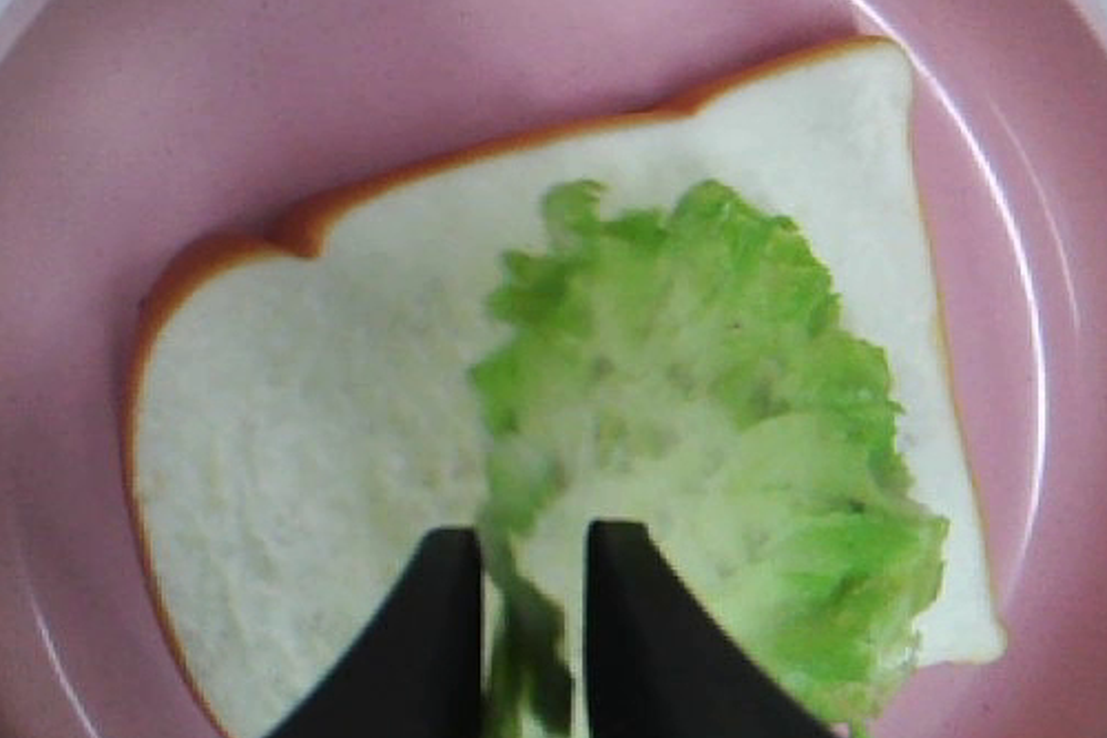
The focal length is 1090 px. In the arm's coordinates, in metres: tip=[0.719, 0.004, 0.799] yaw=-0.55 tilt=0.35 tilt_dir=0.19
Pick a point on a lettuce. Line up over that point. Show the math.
Lettuce: pixel (707, 408)
Going straight down, the gripper lands at: (451, 502)
Gap right in the image ≈ 0.038 m
Gap up in the image ≈ 0.013 m
Image right, in the arm's axes = (cos(yaw), sin(yaw)) = (cos(-0.55), sin(-0.55)) = (0.853, -0.523)
Image up, in the arm's axes = (-sin(yaw), cos(yaw)) = (0.523, 0.853)
Move = gap right * image right + gap up * image up = 0.038 * (0.853, -0.523) + 0.013 * (0.523, 0.853) = (0.039, -0.009) m
Goal = tip + move = (0.719, 0.004) + (0.039, -0.009) = (0.758, -0.005) m
Distance to move = sqrt(0.039^2 + (-0.009)^2) = 0.040 m
Lined up before the move (within 0.02 m)? 0.040 >= 0.02, so no
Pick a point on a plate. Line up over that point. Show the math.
Plate: pixel (21, 275)
Going straight down, the gripper lands at: (451, 502)
Gap right in the image ≈ -0.057 m
Gap up in the image ≈ 0.030 m
Image right, in the arm's axes = (cos(yaw), sin(yaw)) = (cos(-0.55), sin(-0.55)) = (0.853, -0.523)
Image up, in the arm's axes = (-sin(yaw), cos(yaw)) = (0.523, 0.853)
Move = gap right * image right + gap up * image up = -0.057 * (0.853, -0.523) + 0.030 * (0.523, 0.853) = (-0.033, 0.055) m
Goal = tip + move = (0.719, 0.004) + (-0.033, 0.055) = (0.686, 0.059) m
Distance to move = sqrt((-0.033)^2 + 0.055^2) = 0.064 m
Lined up before the move (within 0.02 m)? 0.064 >= 0.02, so no
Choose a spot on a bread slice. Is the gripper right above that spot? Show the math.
Bread slice: pixel (308, 431)
Going straight down, the gripper lands at: (451, 502)
Gap right in the image ≈ -0.020 m
Gap up in the image ≈ 0.010 m
Image right, in the arm's axes = (cos(yaw), sin(yaw)) = (cos(-0.55), sin(-0.55)) = (0.853, -0.523)
Image up, in the arm's axes = (-sin(yaw), cos(yaw)) = (0.523, 0.853)
Move = gap right * image right + gap up * image up = -0.020 * (0.853, -0.523) + 0.010 * (0.523, 0.853) = (-0.012, 0.019) m
Goal = tip + move = (0.719, 0.004) + (-0.012, 0.019) = (0.707, 0.023) m
Distance to move = sqrt((-0.012)^2 + 0.019^2) = 0.022 m
Lined up (within 0.02 m)? 0.022 >= 0.02, so no
